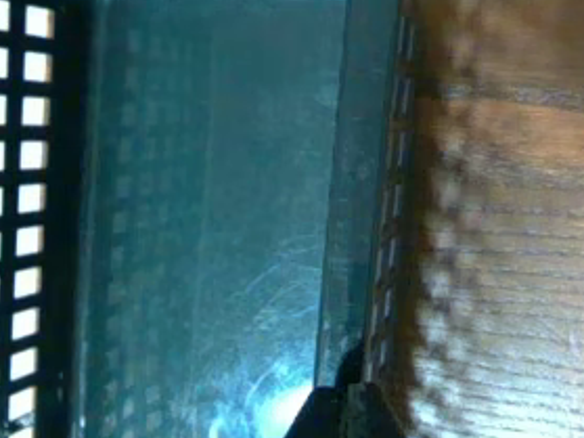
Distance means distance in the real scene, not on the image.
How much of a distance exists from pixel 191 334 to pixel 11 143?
2.95 inches

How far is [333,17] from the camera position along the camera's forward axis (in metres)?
0.182

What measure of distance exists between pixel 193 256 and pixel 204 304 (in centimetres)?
1.5

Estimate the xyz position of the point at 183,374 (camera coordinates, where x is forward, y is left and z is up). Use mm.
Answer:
(213, 33, -47)

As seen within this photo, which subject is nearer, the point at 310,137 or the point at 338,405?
the point at 338,405

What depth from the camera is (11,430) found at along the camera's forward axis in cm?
20.7

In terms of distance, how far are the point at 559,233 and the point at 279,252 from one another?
0.077 metres

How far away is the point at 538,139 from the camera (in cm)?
16.6

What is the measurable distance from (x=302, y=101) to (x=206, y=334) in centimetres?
7.5

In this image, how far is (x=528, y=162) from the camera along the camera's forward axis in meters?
0.168

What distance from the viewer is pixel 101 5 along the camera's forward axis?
0.206 m

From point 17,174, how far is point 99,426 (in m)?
0.086

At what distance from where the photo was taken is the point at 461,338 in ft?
0.590

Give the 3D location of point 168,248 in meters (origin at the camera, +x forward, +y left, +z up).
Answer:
(0.209, 0.037, -0.009)

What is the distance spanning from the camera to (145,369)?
0.217 metres

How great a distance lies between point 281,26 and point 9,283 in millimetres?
105

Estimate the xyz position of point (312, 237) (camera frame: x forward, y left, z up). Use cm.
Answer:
(19.1, -0.6, -0.5)

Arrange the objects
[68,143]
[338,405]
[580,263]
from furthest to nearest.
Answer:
[68,143] > [580,263] > [338,405]

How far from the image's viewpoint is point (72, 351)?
0.221 m

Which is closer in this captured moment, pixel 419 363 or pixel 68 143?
pixel 419 363

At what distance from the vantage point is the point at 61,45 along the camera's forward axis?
0.200 metres

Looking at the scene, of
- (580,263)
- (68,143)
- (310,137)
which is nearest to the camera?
(580,263)

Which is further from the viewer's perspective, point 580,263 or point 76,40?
point 76,40
